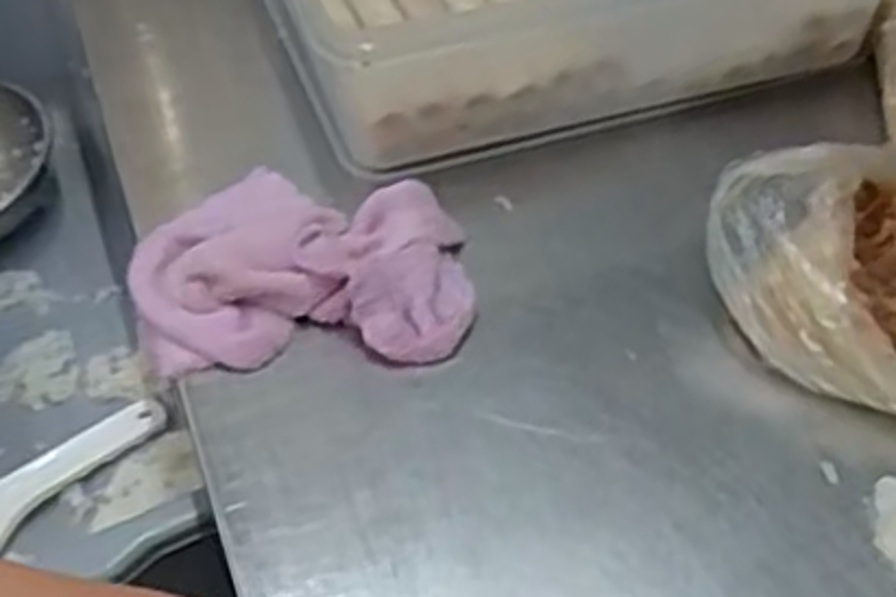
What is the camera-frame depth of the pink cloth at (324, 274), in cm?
64.4
